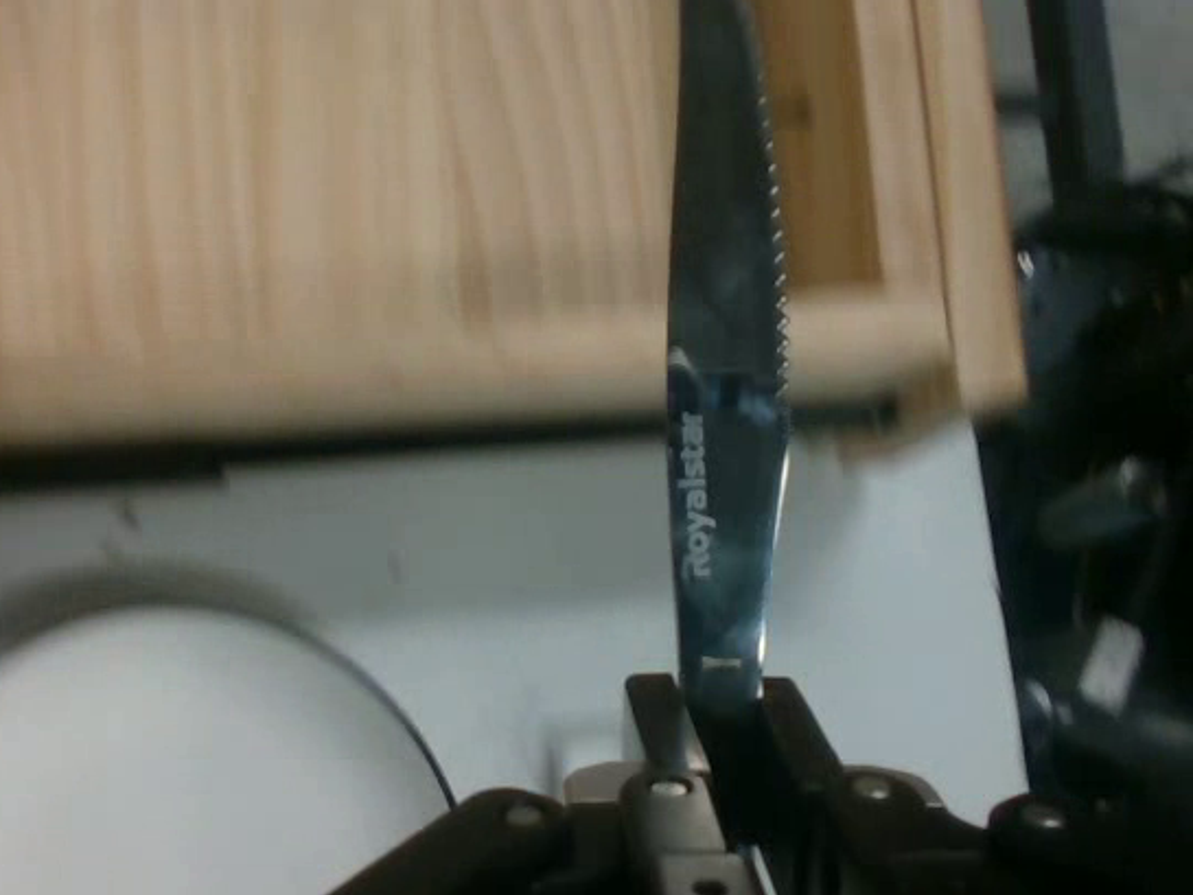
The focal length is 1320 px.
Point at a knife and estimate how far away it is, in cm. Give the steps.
Position in the image: (727, 414)
Edges: (668, 390), (784, 390)
Apparent span = 784 - 668 = 116 px
True span ≈ 1.4 cm
Distance = focal length × true span / apparent span = 1320 × 1.4 / 116 = 15.9 cm
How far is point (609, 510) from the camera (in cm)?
42.1
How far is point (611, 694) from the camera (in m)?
0.413
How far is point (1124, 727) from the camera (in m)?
0.736
